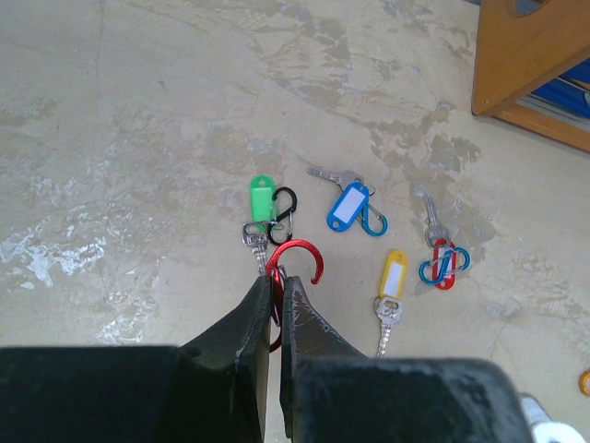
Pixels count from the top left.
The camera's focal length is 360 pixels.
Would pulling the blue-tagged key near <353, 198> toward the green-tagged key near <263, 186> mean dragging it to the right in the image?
No
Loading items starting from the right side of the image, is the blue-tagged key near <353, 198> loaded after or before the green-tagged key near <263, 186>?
Before
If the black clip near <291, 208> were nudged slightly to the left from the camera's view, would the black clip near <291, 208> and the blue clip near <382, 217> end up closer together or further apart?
Further apart
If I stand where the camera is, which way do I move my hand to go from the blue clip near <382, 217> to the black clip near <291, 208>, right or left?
Left
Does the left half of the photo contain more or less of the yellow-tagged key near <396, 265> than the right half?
Less
